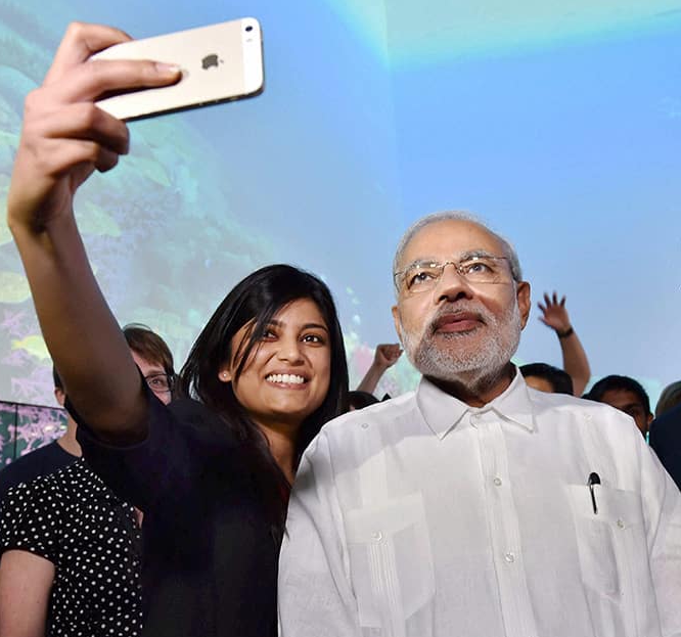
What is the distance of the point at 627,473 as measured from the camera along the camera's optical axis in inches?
55.1

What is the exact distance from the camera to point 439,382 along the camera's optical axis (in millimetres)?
1554

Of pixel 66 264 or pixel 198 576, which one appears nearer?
pixel 66 264

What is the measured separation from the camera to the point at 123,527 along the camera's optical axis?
170cm

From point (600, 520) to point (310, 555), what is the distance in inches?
17.3

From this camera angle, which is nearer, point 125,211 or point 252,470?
point 252,470

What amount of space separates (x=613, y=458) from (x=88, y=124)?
3.32 ft

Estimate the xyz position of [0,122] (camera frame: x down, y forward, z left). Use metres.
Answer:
(-0.74, 3.35, 1.28)

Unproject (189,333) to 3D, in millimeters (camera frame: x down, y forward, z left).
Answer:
(75, 4350, 736)

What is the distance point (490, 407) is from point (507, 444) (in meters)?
0.07

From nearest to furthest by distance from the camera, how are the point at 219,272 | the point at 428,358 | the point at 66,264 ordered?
the point at 66,264, the point at 428,358, the point at 219,272

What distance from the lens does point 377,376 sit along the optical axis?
3.46m

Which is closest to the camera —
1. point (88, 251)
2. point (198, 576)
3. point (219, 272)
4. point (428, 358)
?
point (198, 576)

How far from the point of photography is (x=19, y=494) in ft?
5.58

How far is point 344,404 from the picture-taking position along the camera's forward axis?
5.76 feet

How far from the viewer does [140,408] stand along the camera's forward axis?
1.01 metres

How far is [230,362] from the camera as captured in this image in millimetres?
1683

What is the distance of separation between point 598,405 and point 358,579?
0.52 meters

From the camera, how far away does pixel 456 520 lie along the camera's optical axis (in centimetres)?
135

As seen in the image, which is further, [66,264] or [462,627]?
[462,627]

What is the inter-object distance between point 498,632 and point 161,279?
3215 mm

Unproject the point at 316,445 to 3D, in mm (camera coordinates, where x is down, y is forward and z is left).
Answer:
(209, 1468, 40)

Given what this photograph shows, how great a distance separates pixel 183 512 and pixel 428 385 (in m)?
0.52
